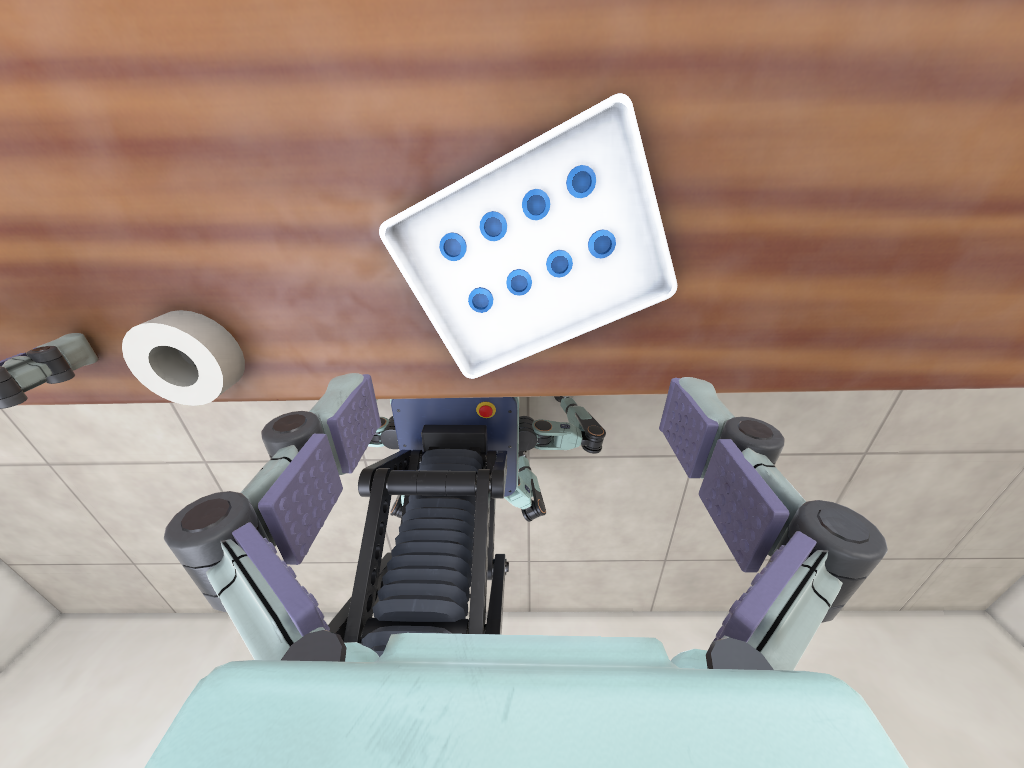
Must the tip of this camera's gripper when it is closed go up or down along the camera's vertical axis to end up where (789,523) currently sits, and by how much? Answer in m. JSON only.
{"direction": "down", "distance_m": 0.027}

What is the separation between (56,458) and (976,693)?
3732mm

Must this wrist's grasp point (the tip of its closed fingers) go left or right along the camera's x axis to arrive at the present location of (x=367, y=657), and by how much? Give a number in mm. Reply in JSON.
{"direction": "left", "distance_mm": 25}

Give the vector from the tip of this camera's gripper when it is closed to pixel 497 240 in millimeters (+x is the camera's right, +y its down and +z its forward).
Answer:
(-12, -100, 106)

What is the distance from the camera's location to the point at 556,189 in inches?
9.20

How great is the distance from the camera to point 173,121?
22.2 cm

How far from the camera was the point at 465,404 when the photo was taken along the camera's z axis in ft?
2.957

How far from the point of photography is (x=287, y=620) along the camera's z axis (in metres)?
0.064

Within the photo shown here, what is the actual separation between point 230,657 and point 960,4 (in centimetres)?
261.0

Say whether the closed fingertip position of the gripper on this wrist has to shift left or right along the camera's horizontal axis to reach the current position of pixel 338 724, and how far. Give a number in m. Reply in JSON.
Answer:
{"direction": "left", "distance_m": 0.021}

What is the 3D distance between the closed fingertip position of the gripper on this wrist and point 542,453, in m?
1.245

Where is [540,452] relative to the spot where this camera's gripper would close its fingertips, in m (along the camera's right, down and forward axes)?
(0.100, 0.241, 1.214)

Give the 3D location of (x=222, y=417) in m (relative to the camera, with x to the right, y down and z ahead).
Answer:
(-0.996, 0.115, 1.292)

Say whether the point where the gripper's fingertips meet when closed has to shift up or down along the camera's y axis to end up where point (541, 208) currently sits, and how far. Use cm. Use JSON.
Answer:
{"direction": "up", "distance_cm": 11.8}

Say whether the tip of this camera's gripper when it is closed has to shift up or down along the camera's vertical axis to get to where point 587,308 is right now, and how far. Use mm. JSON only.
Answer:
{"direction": "up", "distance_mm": 61}

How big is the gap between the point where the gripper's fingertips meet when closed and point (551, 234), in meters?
0.151

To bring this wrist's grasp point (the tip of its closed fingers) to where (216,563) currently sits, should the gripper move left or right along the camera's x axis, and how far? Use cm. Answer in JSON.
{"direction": "left", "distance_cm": 6.4}

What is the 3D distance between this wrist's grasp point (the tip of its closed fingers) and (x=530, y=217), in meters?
0.149

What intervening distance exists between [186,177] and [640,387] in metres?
0.346

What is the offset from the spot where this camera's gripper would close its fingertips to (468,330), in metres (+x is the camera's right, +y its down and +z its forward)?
(-0.036, -0.046, 0.142)
